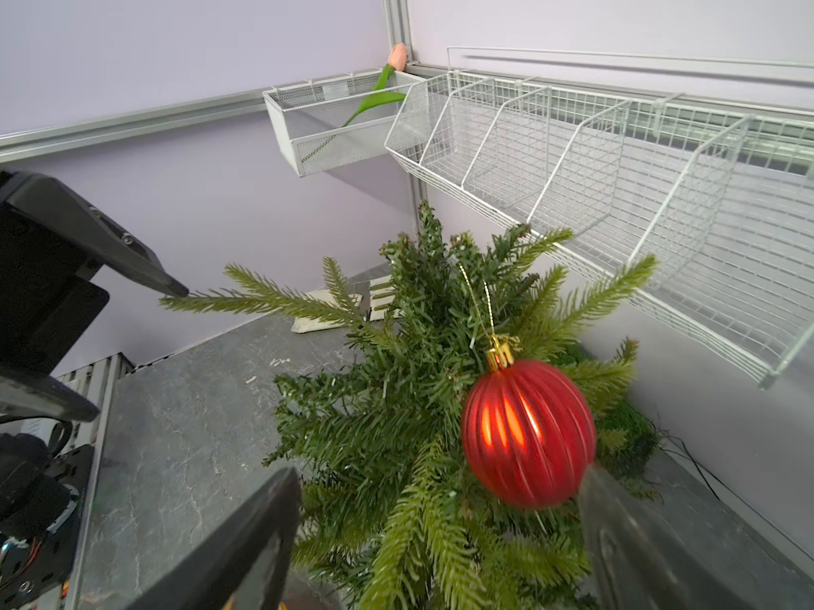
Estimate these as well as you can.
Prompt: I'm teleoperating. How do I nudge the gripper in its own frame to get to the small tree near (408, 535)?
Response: 0.015m to the left; 0.095m down; 0.045m forward

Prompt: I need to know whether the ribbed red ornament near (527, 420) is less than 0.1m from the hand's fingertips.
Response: yes

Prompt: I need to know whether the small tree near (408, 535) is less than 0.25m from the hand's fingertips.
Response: yes

